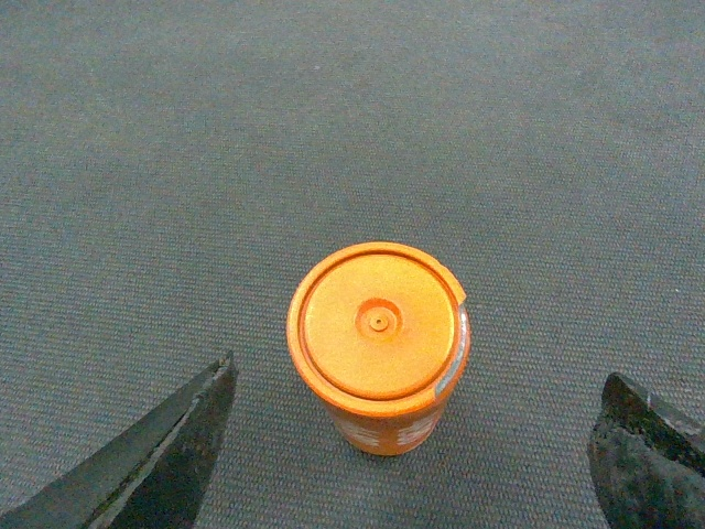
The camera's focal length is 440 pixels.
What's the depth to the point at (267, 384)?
183 mm
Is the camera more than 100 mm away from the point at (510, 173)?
Yes
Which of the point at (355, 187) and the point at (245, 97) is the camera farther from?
The point at (245, 97)
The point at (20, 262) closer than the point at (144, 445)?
No
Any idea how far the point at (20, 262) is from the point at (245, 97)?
159 mm
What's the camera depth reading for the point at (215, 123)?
272 mm
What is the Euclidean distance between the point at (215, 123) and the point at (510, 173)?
178 mm
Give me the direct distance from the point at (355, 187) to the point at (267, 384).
112 mm
